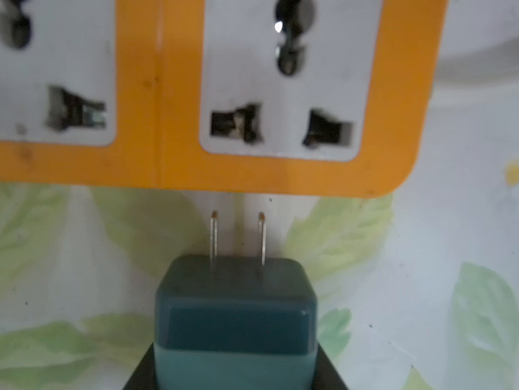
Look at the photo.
How far is the fingertip position from the teal charger plug located at (237,306) (mm)? Tell me briefly.
Answer:
Looks like 32 mm.
